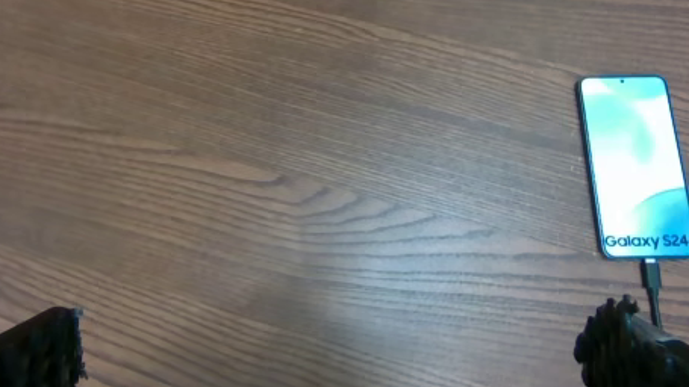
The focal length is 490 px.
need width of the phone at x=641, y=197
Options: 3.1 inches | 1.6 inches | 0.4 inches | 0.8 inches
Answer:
3.1 inches
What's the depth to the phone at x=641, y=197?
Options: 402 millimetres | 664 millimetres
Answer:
402 millimetres
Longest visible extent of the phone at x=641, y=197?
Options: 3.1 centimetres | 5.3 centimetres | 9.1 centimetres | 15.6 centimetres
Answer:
15.6 centimetres
